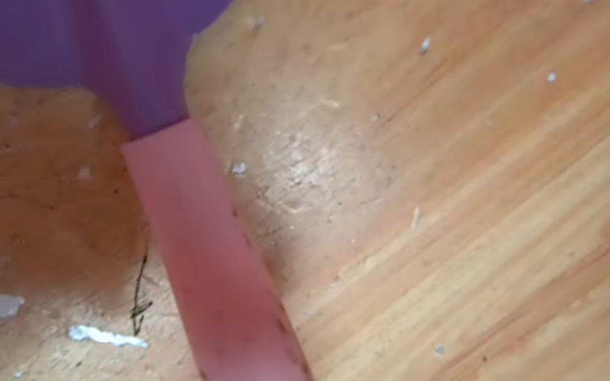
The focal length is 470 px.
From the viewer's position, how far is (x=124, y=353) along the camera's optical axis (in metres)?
0.114

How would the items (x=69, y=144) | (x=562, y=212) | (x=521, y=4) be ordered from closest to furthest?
1. (x=69, y=144)
2. (x=521, y=4)
3. (x=562, y=212)

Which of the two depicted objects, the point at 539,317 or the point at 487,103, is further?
the point at 539,317

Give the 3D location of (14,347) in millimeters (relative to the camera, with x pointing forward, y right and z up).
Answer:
(103, -68, -34)

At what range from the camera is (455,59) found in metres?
0.119

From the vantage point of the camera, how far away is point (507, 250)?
14.7cm

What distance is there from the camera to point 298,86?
107 millimetres

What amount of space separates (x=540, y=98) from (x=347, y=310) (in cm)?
7.4

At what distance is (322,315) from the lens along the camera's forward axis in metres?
0.131

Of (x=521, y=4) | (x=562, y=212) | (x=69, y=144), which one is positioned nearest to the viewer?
(x=69, y=144)

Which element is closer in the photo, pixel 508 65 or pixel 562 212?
pixel 508 65

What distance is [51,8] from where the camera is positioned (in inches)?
3.18

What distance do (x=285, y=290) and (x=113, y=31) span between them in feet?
0.239

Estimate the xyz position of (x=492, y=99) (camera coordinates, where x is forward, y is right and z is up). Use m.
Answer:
(0.127, 0.047, 0.022)

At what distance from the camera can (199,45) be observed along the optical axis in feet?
0.313

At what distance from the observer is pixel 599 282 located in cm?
16.7

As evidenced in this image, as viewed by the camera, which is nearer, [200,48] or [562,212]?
[200,48]

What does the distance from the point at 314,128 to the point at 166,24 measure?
0.041 metres

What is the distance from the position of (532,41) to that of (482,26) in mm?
16

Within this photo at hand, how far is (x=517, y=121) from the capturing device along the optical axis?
13.2 centimetres

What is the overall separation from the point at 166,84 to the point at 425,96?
64 millimetres

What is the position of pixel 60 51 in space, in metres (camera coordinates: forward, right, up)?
(0.085, -0.047, 0.025)

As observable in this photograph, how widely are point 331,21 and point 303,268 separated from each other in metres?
0.058
